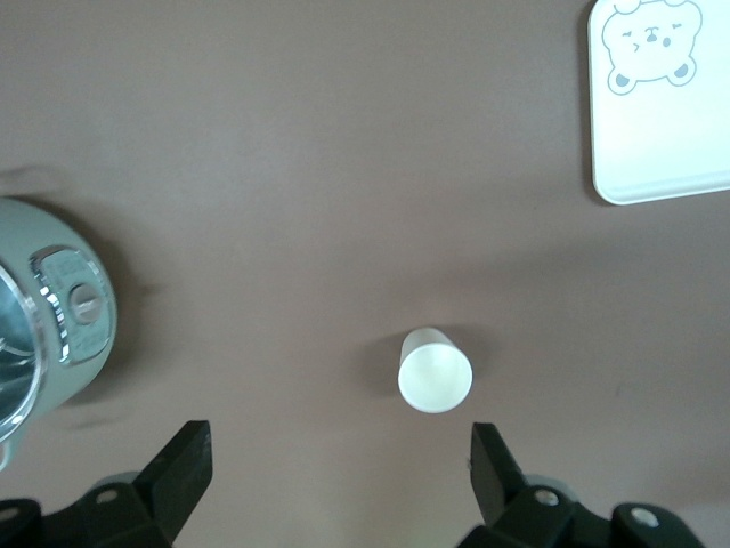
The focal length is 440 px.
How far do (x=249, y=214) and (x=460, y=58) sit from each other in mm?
287

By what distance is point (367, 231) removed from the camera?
0.510 metres

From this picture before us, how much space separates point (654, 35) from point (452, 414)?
0.480 metres

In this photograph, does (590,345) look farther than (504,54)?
Yes

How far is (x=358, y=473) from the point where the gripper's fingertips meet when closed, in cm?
45.9

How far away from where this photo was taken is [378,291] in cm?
52.6

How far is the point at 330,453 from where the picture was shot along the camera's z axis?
57.5cm

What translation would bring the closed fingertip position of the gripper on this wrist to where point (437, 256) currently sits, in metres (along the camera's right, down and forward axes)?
(0.090, -0.089, 0.352)

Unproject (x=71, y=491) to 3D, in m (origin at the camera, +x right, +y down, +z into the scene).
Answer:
(-0.399, 0.285, 0.589)

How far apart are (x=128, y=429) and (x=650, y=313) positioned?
0.671 meters

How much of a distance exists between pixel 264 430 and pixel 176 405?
0.116 meters

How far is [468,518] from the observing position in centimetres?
59.6

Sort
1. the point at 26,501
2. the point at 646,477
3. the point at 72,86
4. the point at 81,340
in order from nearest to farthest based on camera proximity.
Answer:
the point at 26,501
the point at 81,340
the point at 72,86
the point at 646,477

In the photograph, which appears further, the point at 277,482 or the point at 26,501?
the point at 277,482

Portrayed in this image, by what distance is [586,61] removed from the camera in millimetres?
468

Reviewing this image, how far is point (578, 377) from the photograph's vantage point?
1.800 ft

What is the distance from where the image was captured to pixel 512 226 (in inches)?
19.99

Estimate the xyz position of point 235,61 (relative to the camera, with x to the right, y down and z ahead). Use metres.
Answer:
(-0.143, -0.233, 0.471)

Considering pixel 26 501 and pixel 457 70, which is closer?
pixel 26 501

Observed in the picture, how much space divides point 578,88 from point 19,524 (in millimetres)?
550

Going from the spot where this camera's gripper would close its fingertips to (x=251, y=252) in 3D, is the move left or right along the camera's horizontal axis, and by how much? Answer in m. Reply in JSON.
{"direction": "left", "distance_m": 0.126}

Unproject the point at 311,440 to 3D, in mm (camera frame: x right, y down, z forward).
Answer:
(-73, 208, 570)

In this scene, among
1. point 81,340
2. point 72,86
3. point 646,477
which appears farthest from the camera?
point 646,477

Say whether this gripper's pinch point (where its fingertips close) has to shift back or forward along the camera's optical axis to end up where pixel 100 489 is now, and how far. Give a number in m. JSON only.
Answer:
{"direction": "back", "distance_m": 0.057}

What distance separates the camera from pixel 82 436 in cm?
57.1

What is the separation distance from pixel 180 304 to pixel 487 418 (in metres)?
0.407

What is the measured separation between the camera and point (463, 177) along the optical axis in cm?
49.6
